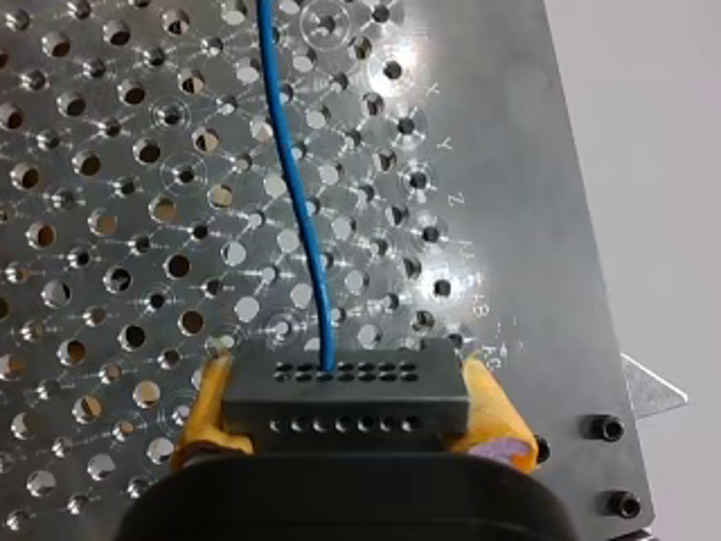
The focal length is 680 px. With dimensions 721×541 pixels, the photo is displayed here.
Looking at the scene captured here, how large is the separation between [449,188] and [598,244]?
0.231 feet

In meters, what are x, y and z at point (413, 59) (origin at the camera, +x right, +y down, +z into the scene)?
(0.019, -0.075, 0.246)

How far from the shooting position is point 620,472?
0.259 m

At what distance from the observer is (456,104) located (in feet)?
0.818

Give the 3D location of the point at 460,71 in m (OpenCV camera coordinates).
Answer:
(0.036, -0.072, 0.250)

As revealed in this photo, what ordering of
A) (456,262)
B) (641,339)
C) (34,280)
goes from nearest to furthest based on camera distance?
(34,280), (456,262), (641,339)

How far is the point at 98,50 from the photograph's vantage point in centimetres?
22.6

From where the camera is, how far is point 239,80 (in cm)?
23.5

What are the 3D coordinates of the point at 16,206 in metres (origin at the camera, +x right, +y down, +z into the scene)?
(-0.113, -0.021, 0.221)

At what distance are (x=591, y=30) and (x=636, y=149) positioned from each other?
50 millimetres

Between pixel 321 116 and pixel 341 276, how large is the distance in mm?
57

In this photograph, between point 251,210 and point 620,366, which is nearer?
point 251,210

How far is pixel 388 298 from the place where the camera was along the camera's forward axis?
0.244m

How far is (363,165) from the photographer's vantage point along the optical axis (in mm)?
243

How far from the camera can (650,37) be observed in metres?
0.274

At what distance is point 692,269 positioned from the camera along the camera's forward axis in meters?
0.283

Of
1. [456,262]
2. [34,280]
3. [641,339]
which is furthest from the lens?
[641,339]

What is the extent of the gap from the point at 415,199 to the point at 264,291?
64 mm

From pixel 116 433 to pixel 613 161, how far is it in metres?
0.213

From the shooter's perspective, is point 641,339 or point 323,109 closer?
point 323,109

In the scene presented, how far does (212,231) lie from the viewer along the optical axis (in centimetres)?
23.3

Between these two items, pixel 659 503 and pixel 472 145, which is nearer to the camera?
pixel 472 145

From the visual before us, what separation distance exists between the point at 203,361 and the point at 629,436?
16.1 centimetres
